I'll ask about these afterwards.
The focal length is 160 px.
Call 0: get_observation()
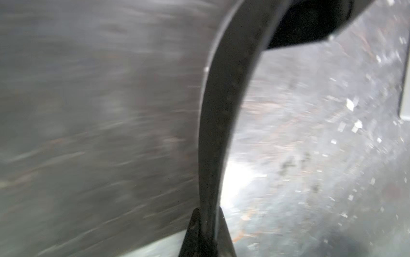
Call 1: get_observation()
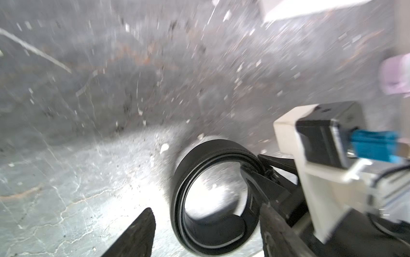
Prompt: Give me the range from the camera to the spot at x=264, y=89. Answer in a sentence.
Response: It's roughly 9.9 inches from the lens.

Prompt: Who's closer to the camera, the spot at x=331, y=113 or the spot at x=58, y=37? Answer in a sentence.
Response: The spot at x=331, y=113 is closest.

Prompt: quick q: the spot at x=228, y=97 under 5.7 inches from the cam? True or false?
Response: false

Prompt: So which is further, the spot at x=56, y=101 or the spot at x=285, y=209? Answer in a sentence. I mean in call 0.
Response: I'd go with the spot at x=285, y=209.

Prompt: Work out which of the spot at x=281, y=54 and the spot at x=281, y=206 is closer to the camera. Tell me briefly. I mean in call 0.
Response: Going with the spot at x=281, y=54.

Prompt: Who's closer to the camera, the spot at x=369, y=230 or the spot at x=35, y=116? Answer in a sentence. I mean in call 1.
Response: The spot at x=369, y=230 is the nearer one.

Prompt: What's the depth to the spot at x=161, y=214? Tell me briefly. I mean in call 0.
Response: Depth: 3.4 inches.

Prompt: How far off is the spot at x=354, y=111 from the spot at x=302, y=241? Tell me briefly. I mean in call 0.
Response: approx 4.4 inches

